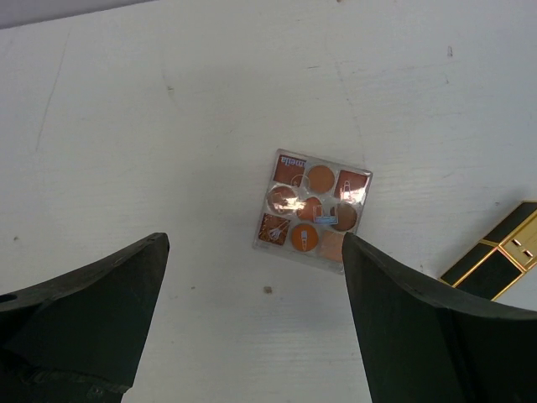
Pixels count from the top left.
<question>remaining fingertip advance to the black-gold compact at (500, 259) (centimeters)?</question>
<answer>1.5 centimeters</answer>
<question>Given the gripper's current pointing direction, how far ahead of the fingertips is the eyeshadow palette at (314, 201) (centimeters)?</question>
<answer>6.1 centimeters</answer>
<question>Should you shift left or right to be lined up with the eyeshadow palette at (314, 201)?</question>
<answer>right</answer>
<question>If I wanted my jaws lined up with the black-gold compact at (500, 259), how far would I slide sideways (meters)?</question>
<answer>right 0.141 meters</answer>
